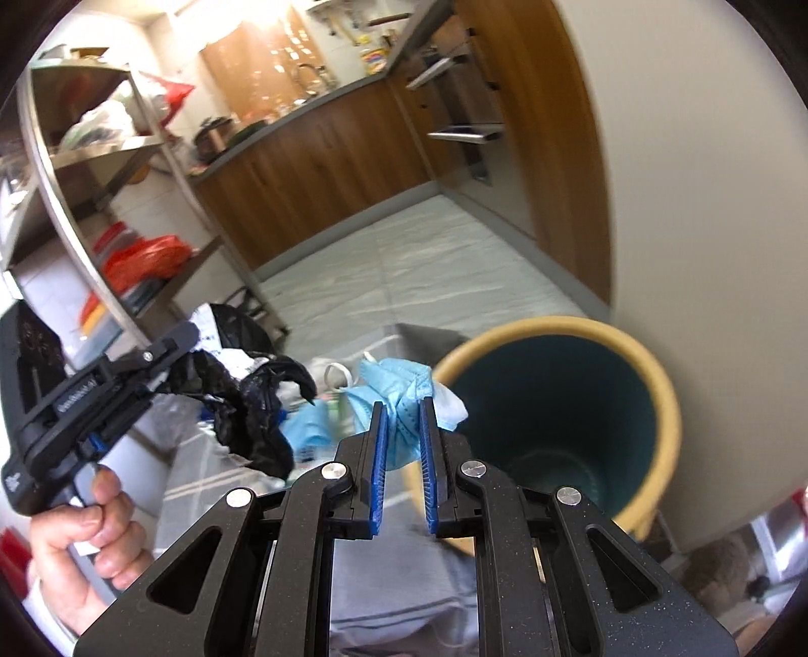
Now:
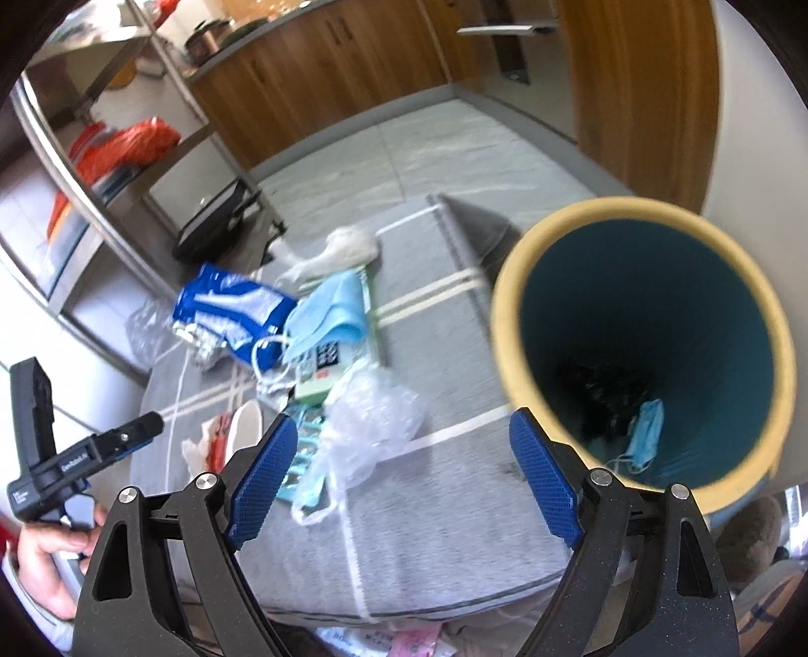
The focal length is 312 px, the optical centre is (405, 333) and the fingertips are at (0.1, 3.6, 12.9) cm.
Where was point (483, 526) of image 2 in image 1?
[398, 564]
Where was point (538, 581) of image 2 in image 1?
[434, 603]
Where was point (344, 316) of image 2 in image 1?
[315, 431]
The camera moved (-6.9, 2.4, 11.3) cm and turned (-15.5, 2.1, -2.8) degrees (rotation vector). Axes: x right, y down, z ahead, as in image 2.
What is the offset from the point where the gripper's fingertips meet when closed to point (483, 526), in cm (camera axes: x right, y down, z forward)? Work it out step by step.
In image 1: (398, 564)
Lens distortion: too large to triangulate
Depth ~ 15.2 cm
Right of the camera ~ 4.6 cm
Down from the camera ~ 11.2 cm
From the fingertips = (right, down, depth) - fingertips = (4.6, 11.2, 15.2) - (0.1, 3.6, 12.9) = (4.5, 7.6, 2.3) cm
Between the fingers? no
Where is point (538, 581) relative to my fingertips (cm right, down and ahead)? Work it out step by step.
In image 1: (434, 603)
Lens distortion: too large to triangulate
Depth ~ 12.2 cm
Right of the camera ~ 7.6 cm
Down from the camera ~ 14.1 cm
From the fingertips = (right, down, depth) - fingertips = (7.6, 14.1, 12.2) - (0.1, 3.6, 12.9) = (7.5, 10.5, -0.7) cm
Between the fingers? no
